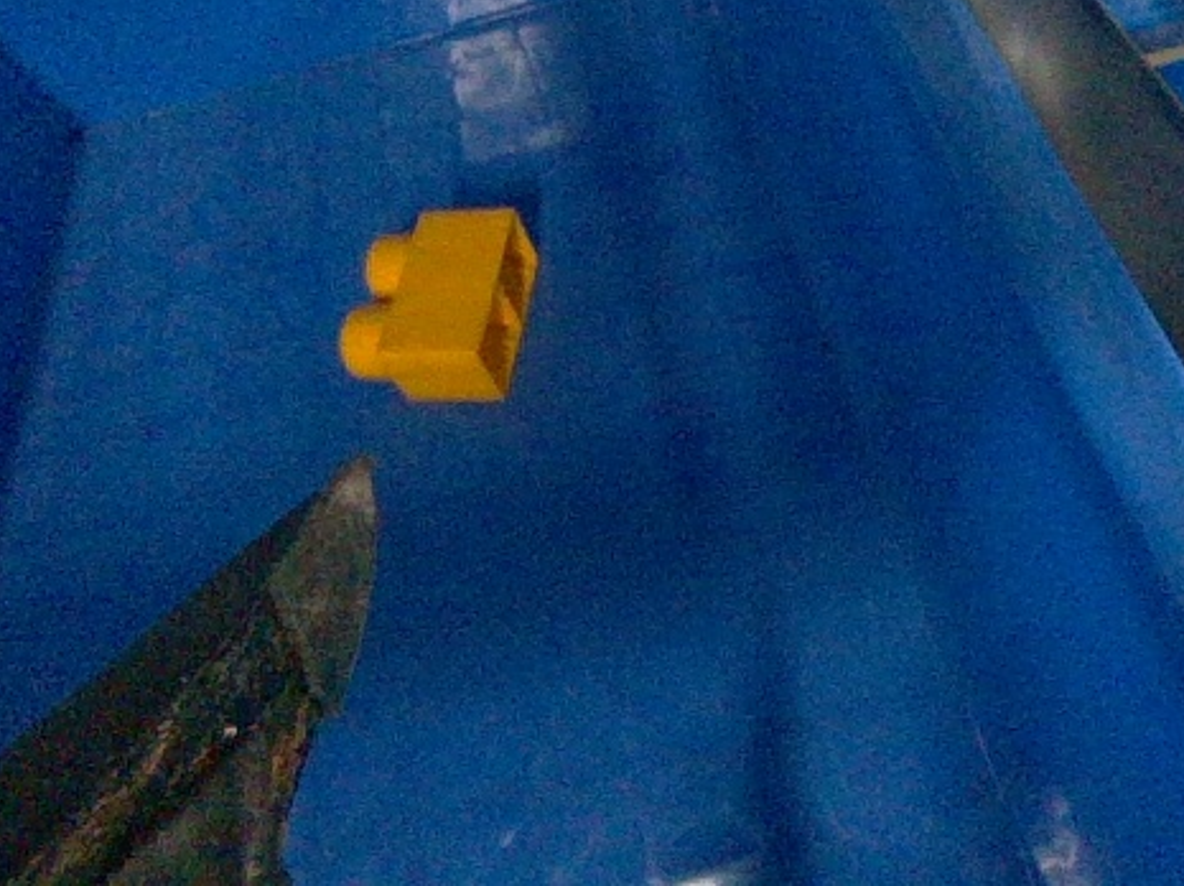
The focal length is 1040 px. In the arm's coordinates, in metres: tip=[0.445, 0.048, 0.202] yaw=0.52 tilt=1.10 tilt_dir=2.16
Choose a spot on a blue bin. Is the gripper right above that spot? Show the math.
Blue bin: pixel (813, 579)
Going straight down, the gripper lands at: (862, 783)
Offset right in the picture ≈ -0.009 m
Offset up in the picture ≈ 0.057 m
Picture right, in the arm's axes = (cos(yaw), sin(yaw)) = (cos(0.52), sin(0.52)) = (0.868, 0.497)
Picture up, in the arm's axes = (-sin(yaw), cos(yaw)) = (-0.497, 0.868)
Move = offset right × picture right + offset up × picture up = -0.009 × (0.868, 0.497) + 0.057 × (-0.497, 0.868) = (-0.036, 0.045) m
Goal = tip + move = (0.445, 0.048) + (-0.036, 0.045) = (0.409, 0.093) m
Distance to move = √((-0.036)² + 0.045²) = 0.058 m
Lined up (within 0.02 m)? 0.058 ≥ 0.02, so no
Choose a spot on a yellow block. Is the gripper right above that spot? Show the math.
Yellow block: pixel (451, 281)
Going straight down, the gripper lands at: (862, 783)
Offset right in the picture ≈ -0.124 m
Offset up in the picture ≈ 0.163 m
Picture right, in the arm's axes = (cos(yaw), sin(yaw)) = (cos(0.52), sin(0.52)) = (0.868, 0.497)
Picture up, in the arm's axes = (-sin(yaw), cos(yaw)) = (-0.497, 0.868)
Move = offset right × picture right + offset up × picture up = -0.124 × (0.868, 0.497) + 0.163 × (-0.497, 0.868) = (-0.189, 0.080) m
Goal = tip + move = (0.445, 0.048) + (-0.189, 0.080) = (0.256, 0.128) m
Distance to move = √((-0.189)² + 0.080²) = 0.205 m
Lined up (within 0.02 m)? 0.205 ≥ 0.02, so no
